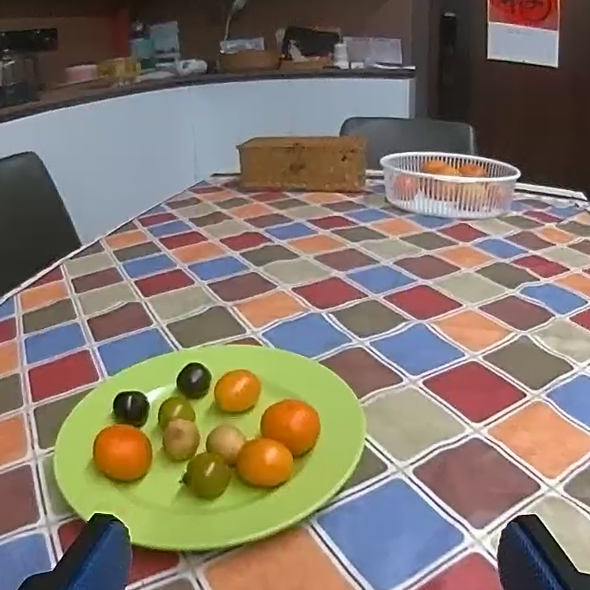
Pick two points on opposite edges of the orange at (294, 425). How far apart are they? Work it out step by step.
Actual span ≈ 3.8 cm
Edge pixels: (267, 408), (316, 439)
Span in the image = √((316 − 267)² + (439 − 408)²) = 58 px
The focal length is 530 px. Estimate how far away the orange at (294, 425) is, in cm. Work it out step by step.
Depth = focal length × actual span ÷ span in the image = 530 × 3.8 ÷ 58 = 34.7 cm
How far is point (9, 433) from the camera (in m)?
0.387
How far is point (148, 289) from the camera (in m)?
0.625
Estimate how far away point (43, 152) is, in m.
1.229
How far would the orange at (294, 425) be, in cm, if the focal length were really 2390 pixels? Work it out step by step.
Depth = focal length × actual span ÷ span in the image = 2390 × 3.8 ÷ 58 = 156.6 cm
